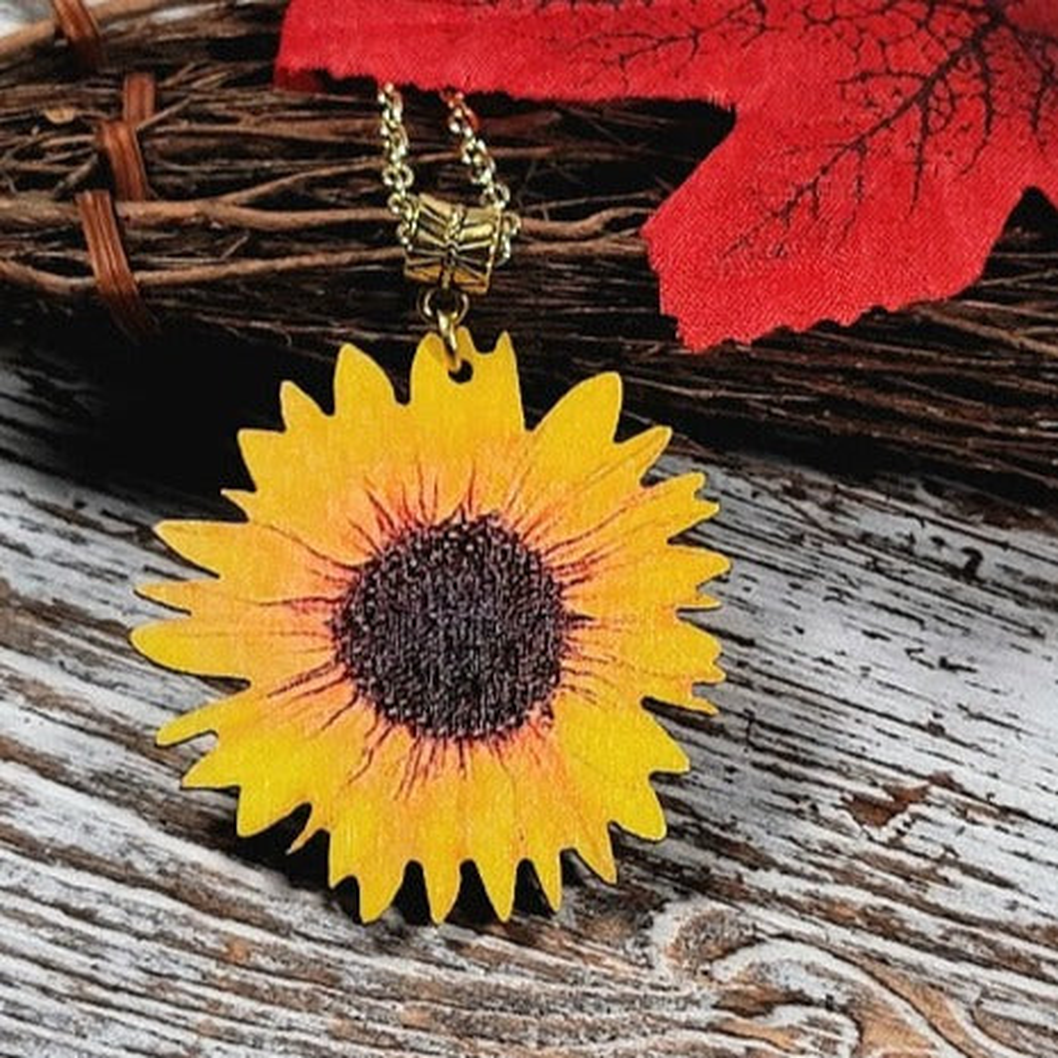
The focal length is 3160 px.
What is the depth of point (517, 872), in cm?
24.6
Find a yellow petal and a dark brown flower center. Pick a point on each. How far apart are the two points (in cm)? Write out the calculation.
Yellow petal: pixel (465, 422), depth ≈ 24.1 cm
Dark brown flower center: pixel (456, 631), depth ≈ 23.9 cm
Gap in the image plane ≈ 1.6 cm
Depth gap = 24.1 − 23.9 = 0.2 cm
Straight-line distance = √(gap in the image plane² + depth gap²) = √(1.6² + 0.2²) = 1.6 cm
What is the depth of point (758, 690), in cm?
25.9
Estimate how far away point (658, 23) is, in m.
0.238
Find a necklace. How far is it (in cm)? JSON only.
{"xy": [447, 597], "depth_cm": 24.0}
